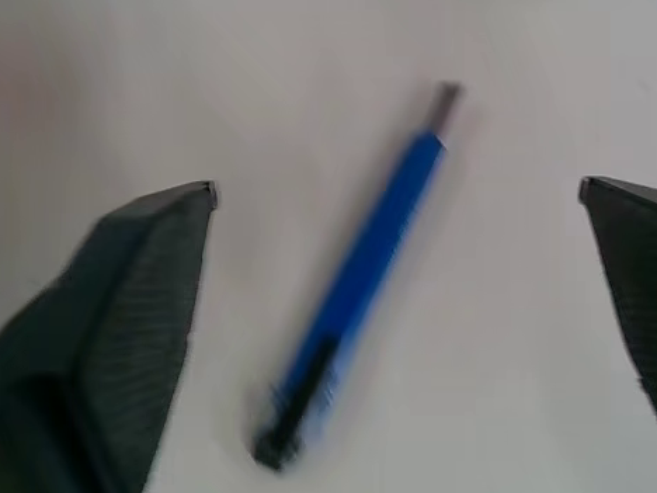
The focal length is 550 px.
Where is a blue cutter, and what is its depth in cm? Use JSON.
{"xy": [357, 280], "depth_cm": 17.3}
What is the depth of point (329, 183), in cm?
19.3
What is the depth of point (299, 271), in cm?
17.6
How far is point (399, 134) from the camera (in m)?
0.209
